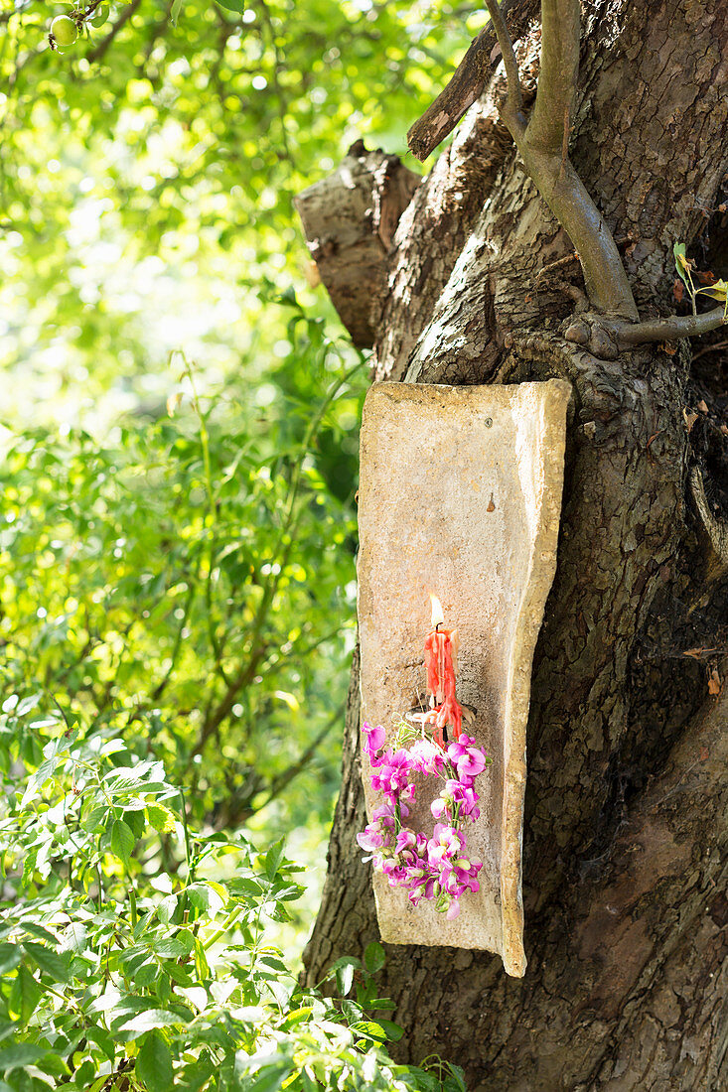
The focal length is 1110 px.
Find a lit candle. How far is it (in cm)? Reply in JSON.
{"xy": [442, 675], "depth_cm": 68.0}
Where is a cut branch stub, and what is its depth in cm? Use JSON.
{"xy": [357, 232], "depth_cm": 99.6}
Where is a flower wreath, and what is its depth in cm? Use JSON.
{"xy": [450, 808], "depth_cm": 67.2}
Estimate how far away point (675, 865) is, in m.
0.710
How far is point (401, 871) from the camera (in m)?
0.678
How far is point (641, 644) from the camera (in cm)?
71.4
